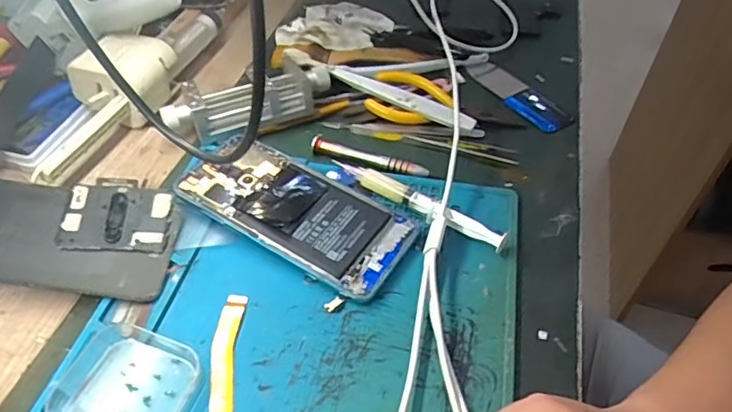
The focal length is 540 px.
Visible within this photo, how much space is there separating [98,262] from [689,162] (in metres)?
0.979

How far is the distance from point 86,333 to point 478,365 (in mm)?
227

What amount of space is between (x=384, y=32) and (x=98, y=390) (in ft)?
1.344

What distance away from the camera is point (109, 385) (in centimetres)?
28.6

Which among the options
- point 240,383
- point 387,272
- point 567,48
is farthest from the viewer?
point 567,48

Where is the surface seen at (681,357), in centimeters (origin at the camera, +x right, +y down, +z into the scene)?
(17.2, 8.3, 29.6)

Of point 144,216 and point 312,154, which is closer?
point 144,216

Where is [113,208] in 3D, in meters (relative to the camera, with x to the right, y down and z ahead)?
(-0.169, 0.002, 0.355)

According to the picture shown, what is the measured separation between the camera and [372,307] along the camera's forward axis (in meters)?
0.326

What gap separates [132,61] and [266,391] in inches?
12.02

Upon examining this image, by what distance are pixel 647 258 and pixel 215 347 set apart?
1.044 m

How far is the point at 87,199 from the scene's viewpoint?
0.356 meters

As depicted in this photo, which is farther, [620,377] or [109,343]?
[620,377]

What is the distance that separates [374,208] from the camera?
369 millimetres

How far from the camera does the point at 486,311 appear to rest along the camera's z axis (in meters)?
0.323

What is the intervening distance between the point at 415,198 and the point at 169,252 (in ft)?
0.554

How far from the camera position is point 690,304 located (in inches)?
46.13

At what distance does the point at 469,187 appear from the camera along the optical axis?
39.3 cm

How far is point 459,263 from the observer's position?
13.72 inches

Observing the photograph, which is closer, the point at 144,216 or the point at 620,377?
the point at 144,216

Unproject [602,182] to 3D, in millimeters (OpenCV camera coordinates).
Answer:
(642, -62, 1482)

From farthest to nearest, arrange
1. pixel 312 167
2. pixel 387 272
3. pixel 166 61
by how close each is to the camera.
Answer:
1. pixel 166 61
2. pixel 312 167
3. pixel 387 272

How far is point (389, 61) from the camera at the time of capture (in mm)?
503
